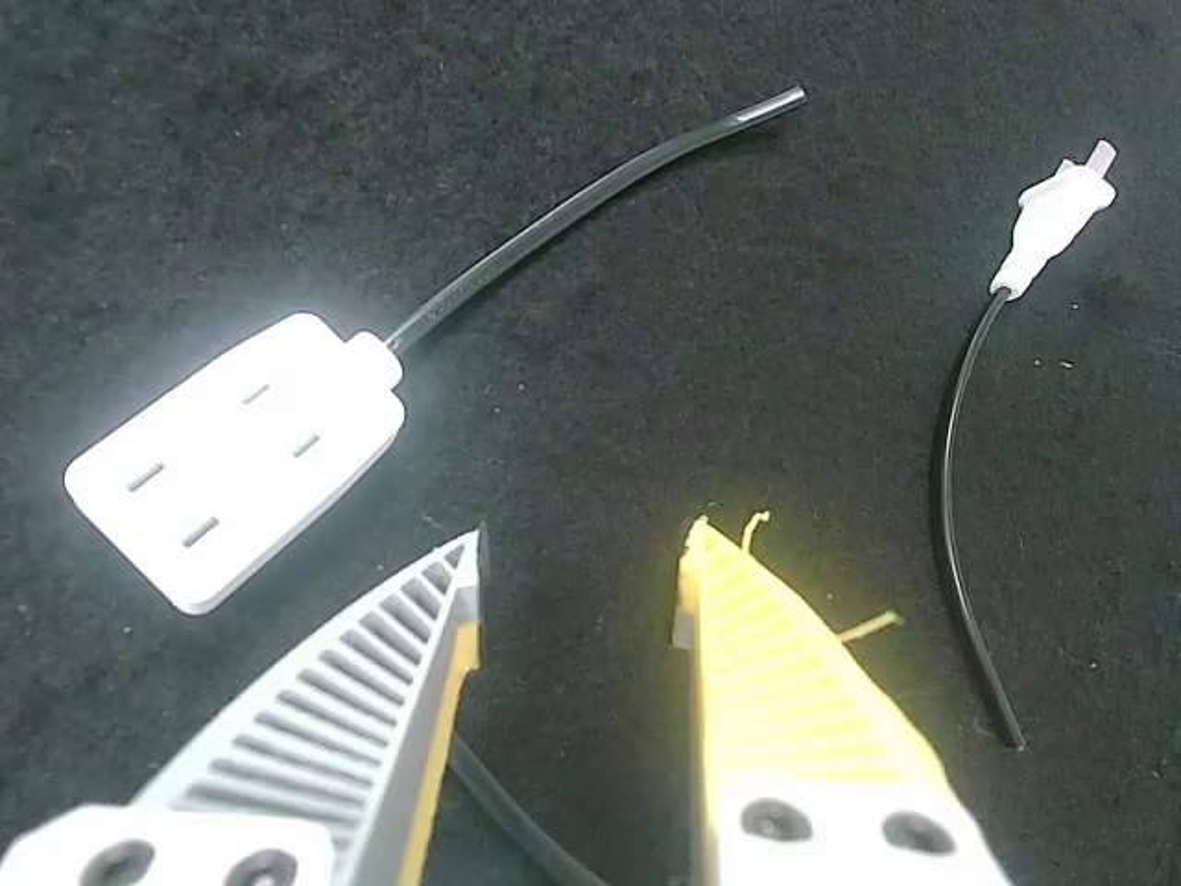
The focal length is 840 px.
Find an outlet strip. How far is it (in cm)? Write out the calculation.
Pixel: (237, 454)
Edge pixels: (122, 552), (375, 337)
Size in pixels = √((375 − 122)² + (552 − 337)²) = 332 px
Physical size ≈ 5.3 cm
Depth = focal length × physical size ÷ size in pixels = 840 × 5.3 ÷ 332 = 13.4 cm
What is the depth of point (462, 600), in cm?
12.0
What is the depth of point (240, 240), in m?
0.155
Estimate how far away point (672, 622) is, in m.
0.176
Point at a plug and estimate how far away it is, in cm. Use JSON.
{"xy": [1056, 215], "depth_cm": 23.8}
